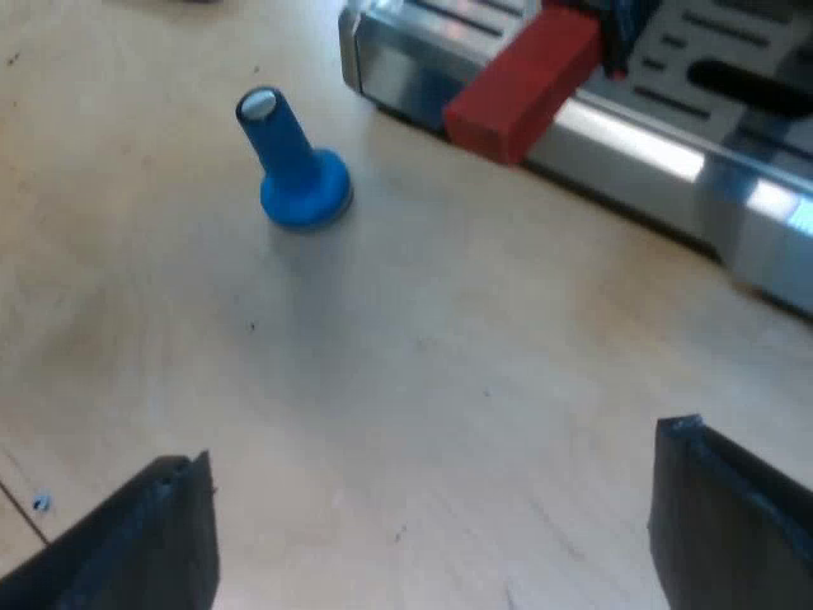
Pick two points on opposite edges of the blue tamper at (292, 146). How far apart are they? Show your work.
True size: about 7.3 cm
Opposite edges: (276, 90), (316, 226)
Apparent size = sqrt((316 - 276)^2 + (226 - 90)^2) = 142 px
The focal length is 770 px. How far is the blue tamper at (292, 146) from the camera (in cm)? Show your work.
Depth = focal length * true size / apparent size = 770 * 7.3 / 142 = 39.6 cm
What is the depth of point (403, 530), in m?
0.33
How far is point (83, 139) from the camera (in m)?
0.51
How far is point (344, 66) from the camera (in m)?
0.44
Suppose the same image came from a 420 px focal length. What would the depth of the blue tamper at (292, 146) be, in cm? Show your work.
Depth = focal length * true size / apparent size = 420 * 7.3 / 142 = 21.6 cm
